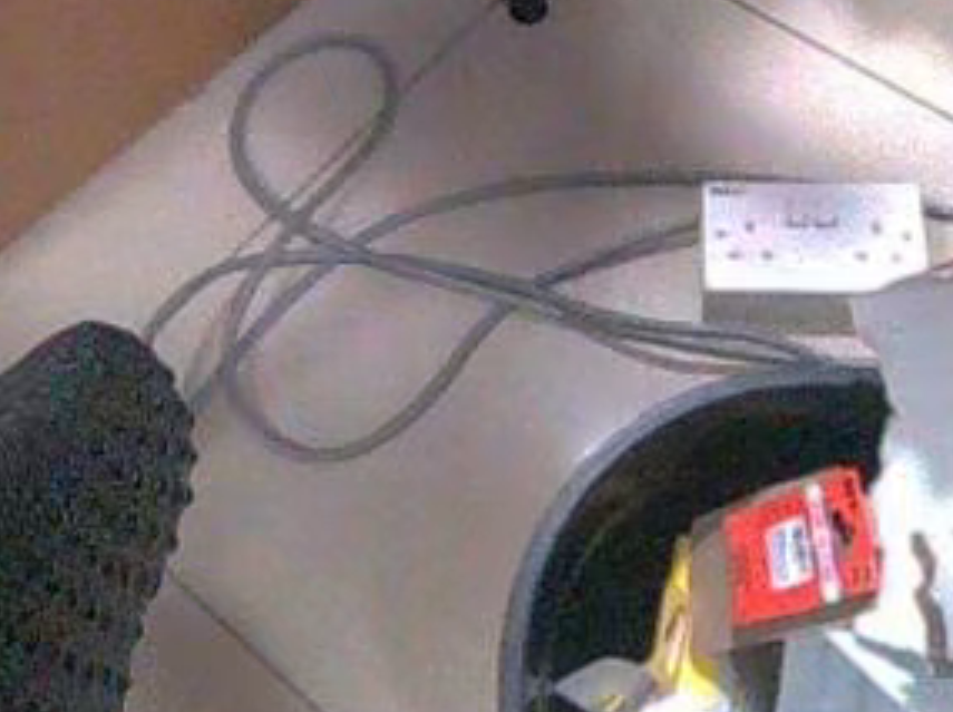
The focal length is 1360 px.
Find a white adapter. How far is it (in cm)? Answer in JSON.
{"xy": [787, 249], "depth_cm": 86.4}
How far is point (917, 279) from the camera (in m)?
0.535
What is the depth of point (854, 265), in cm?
85.5
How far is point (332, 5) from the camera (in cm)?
103.9
